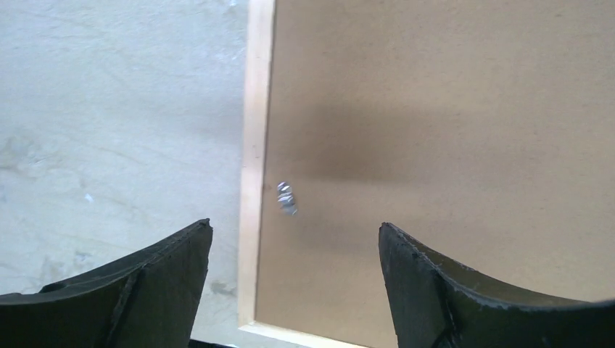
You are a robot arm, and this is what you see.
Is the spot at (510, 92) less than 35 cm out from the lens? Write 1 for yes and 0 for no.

1

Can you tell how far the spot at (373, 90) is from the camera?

about 18.8 cm

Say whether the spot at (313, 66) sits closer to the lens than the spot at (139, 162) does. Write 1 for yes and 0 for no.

1

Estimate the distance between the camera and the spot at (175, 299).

about 10.6 cm

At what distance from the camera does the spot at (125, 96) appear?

about 22.0 cm

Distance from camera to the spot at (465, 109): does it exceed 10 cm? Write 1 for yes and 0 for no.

1

